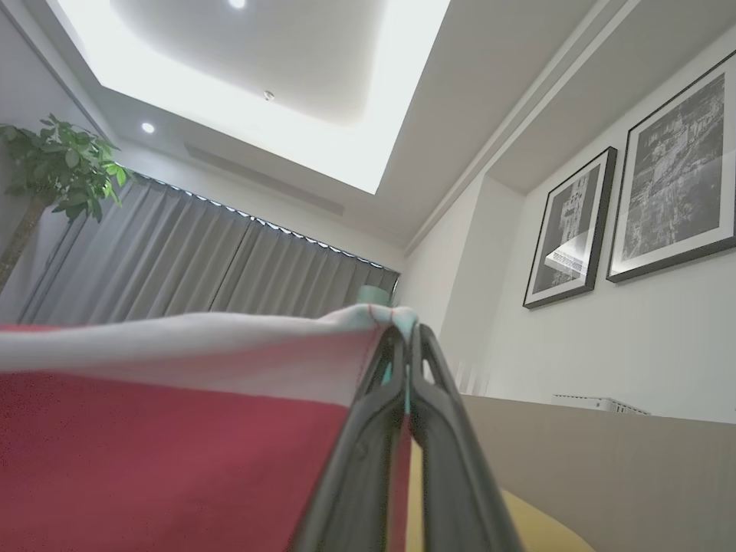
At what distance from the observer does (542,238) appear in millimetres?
1694

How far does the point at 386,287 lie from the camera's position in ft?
12.892

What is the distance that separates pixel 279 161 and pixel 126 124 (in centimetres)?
153.7

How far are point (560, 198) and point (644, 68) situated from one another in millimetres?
550

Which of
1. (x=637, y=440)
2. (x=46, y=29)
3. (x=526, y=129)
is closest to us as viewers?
(x=637, y=440)

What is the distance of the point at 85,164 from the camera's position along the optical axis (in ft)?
9.504

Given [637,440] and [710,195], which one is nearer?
[637,440]

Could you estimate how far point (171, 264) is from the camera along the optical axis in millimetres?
3644

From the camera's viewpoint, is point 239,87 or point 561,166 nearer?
point 561,166

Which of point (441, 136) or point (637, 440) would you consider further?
point (441, 136)

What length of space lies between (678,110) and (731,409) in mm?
955

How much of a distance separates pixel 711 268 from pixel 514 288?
1.007 meters

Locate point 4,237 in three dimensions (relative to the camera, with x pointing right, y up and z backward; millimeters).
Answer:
(-2676, 282, -2957)

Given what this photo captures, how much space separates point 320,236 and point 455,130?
1.968 metres

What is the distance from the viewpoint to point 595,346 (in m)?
1.117

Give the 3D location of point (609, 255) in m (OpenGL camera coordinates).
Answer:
(0.796, 0.070, -1.182)

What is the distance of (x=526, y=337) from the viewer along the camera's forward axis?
5.077 feet

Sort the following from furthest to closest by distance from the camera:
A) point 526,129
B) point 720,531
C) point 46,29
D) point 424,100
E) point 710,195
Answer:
point 46,29 > point 424,100 > point 526,129 > point 710,195 > point 720,531

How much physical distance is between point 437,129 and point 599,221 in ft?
4.315

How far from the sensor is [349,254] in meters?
3.932

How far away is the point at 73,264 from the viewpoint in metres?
3.509

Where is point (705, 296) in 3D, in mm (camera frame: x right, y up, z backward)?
(804, -45, -812)

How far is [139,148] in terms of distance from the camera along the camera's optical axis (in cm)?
386.7
